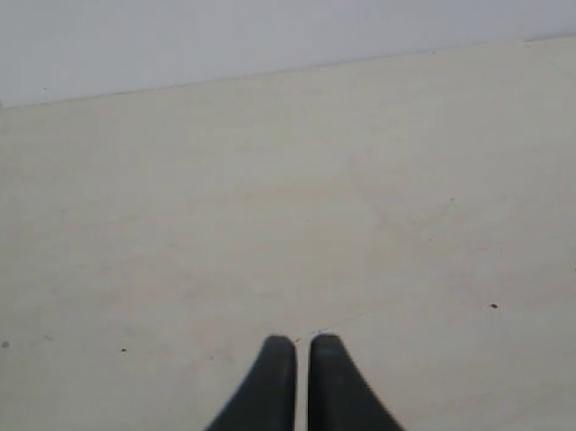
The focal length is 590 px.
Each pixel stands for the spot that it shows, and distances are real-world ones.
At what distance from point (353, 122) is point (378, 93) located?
0.067m

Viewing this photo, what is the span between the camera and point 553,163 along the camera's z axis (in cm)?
47.0

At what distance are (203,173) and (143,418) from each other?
0.242 metres

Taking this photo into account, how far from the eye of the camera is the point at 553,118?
529 mm

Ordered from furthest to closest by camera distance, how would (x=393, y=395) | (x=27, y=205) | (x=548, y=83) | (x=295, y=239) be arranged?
(x=548, y=83) > (x=27, y=205) > (x=295, y=239) > (x=393, y=395)

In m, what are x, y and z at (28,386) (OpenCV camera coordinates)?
(-0.142, 0.094, 0.335)

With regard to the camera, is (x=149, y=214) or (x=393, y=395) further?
(x=149, y=214)

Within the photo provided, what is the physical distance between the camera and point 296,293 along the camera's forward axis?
1.229ft

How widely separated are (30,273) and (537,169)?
384 millimetres

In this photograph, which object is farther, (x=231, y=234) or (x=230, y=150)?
(x=230, y=150)

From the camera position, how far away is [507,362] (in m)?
0.315

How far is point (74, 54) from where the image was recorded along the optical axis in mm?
635

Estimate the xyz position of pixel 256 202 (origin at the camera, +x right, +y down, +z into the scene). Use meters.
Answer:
(-0.024, -0.010, 0.464)

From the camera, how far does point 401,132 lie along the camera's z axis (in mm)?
535

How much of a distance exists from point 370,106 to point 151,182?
0.226m

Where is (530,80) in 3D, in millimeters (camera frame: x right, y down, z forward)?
(246, -137, 599)

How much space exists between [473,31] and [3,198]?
52.0 cm

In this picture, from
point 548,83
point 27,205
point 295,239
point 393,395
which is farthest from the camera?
point 548,83

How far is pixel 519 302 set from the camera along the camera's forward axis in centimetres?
35.0

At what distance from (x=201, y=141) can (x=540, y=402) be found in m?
0.369

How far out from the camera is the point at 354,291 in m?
0.372

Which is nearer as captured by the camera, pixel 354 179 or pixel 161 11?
pixel 354 179

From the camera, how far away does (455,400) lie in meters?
0.300
